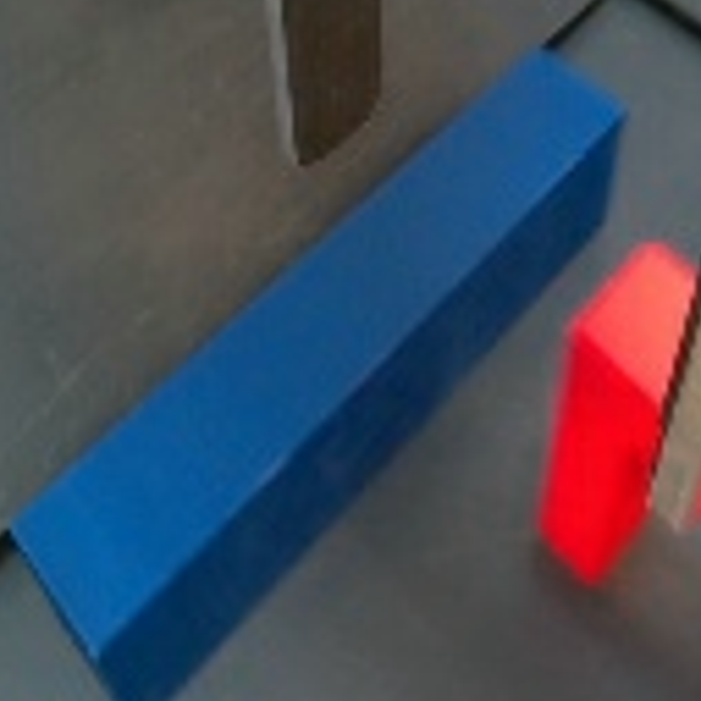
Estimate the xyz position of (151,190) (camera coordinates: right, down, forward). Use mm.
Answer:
(-58, -35, 264)

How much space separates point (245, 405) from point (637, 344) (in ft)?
0.32

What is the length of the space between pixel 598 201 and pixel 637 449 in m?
0.11

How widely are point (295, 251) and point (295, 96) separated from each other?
0.434 feet

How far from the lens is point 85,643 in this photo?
19.6 centimetres

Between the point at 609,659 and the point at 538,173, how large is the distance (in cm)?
11.0

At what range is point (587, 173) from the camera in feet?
0.90

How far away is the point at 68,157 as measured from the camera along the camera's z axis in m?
0.25

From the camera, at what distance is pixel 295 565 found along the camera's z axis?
0.24 meters

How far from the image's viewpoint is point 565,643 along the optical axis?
225 mm

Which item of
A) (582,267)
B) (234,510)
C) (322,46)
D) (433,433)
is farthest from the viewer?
(582,267)

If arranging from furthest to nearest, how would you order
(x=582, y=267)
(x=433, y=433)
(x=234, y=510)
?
(x=582, y=267), (x=433, y=433), (x=234, y=510)

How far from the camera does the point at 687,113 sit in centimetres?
32.8

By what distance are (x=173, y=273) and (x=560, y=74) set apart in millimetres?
133

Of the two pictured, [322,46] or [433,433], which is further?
[433,433]

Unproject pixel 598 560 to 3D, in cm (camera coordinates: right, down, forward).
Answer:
(6.7, 4.2, 22.6)

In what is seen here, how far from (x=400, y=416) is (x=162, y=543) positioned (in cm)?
7.6

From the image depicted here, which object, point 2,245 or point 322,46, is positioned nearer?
point 322,46

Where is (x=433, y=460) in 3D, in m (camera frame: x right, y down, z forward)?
(0.025, 0.025, 0.257)

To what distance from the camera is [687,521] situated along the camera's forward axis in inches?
5.32

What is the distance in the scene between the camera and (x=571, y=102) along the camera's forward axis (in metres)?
0.28

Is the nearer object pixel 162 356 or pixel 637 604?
pixel 637 604

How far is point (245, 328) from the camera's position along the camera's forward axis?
0.780 ft
